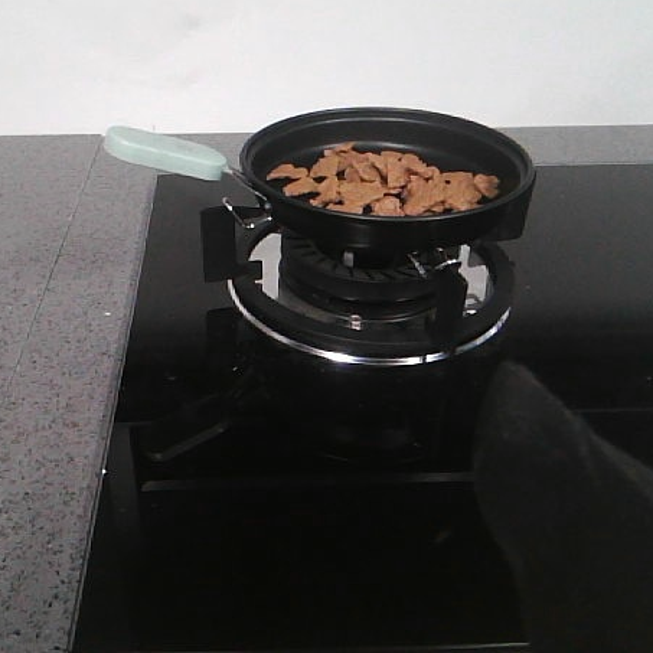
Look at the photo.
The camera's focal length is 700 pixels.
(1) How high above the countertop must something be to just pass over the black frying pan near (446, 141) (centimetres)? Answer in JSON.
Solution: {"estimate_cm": 11.9}
